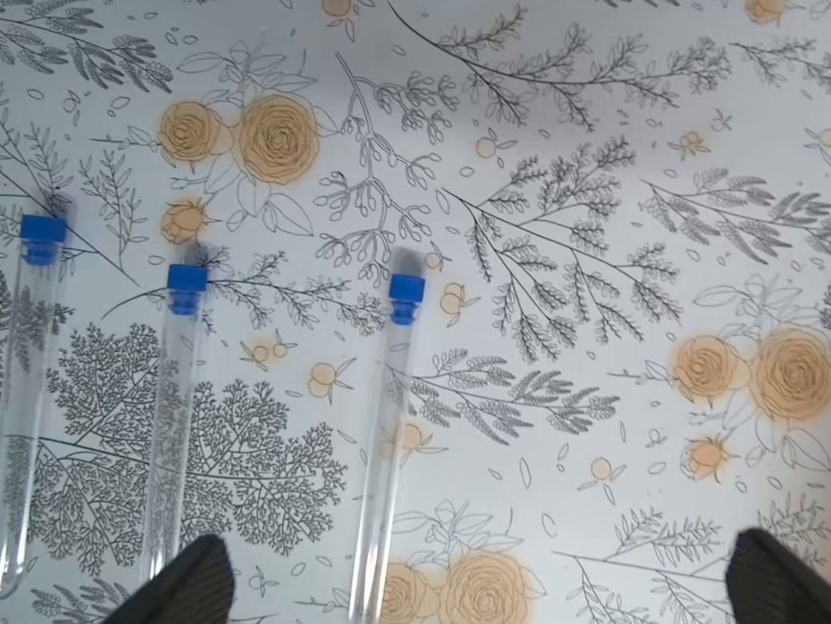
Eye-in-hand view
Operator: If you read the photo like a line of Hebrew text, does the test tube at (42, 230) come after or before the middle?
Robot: After
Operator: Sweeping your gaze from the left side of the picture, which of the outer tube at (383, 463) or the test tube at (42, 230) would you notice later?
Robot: The outer tube
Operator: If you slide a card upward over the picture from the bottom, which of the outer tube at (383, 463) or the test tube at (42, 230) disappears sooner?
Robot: The outer tube
